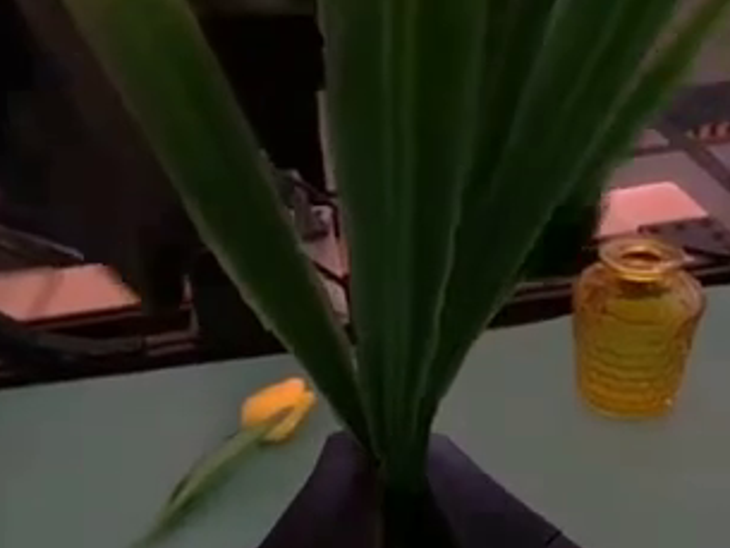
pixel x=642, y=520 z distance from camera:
41 centimeters
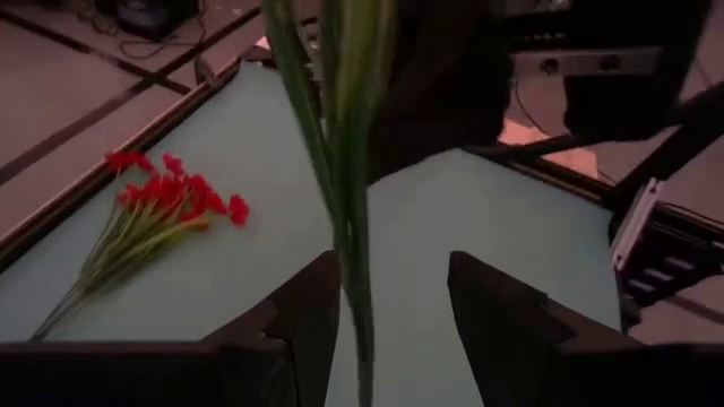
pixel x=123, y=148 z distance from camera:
51 centimeters
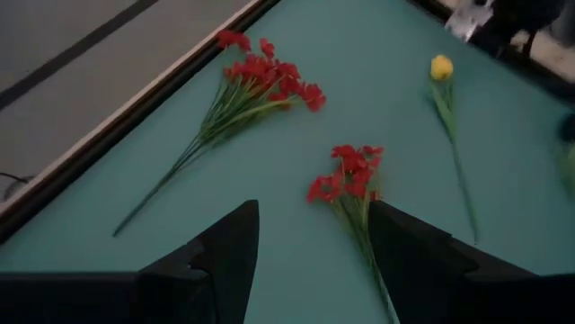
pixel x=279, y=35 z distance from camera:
52 centimeters
